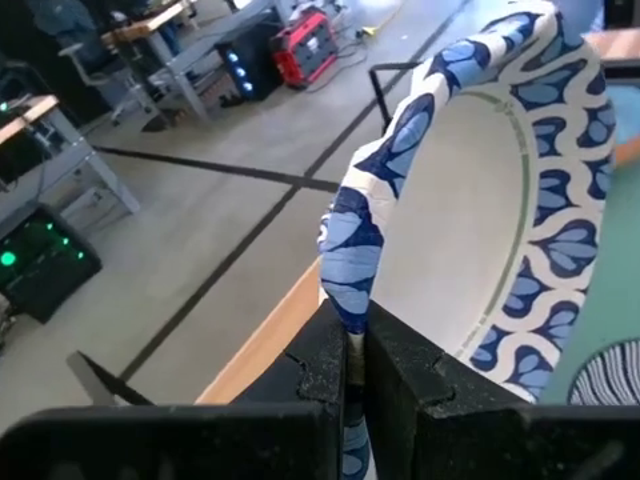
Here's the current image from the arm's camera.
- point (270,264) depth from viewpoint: 2.09 m
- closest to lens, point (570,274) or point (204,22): Point (570,274)
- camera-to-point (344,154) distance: 2.54 m
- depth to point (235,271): 2.16 m
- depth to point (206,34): 3.55 m
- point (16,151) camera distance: 2.72 m
